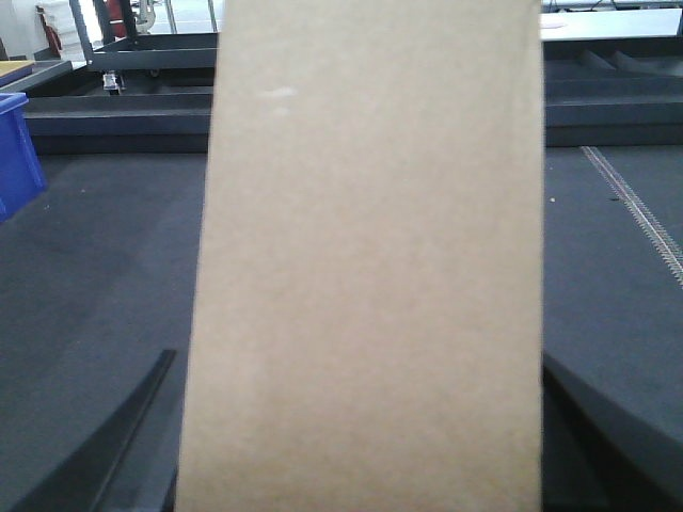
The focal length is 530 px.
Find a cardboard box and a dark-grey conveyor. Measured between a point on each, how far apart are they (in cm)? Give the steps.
Cardboard box: pixel (368, 268), depth: about 7.9 cm
Dark-grey conveyor: pixel (97, 245), depth: about 77.8 cm
Gap in the image plane: about 36.0 cm
Depth gap = 77.8 - 7.9 = 69.9 cm
Total distance = sqrt(gap in the image plane^2 + depth gap^2) = sqrt(36.0^2 + 69.9^2) = 78.6 cm
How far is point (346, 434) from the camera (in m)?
0.078
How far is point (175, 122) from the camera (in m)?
1.055
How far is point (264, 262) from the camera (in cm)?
8.0
